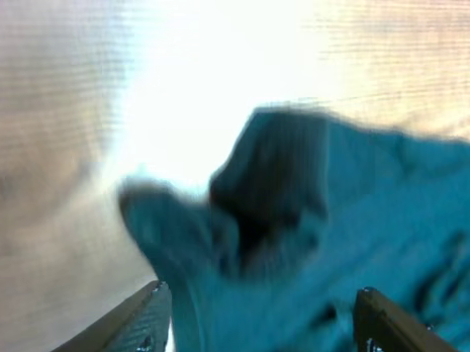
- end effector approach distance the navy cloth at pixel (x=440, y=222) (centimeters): 15.5
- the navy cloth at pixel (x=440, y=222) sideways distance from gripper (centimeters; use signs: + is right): +14.3
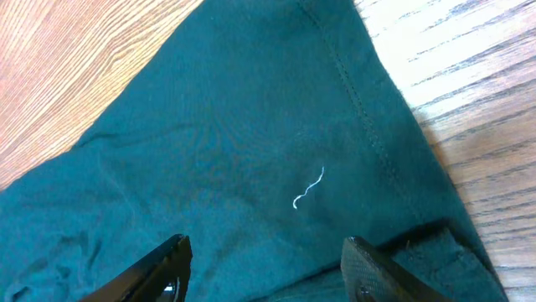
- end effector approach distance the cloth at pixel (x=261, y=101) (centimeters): 9.6
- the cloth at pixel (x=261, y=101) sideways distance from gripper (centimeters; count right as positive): -0.3
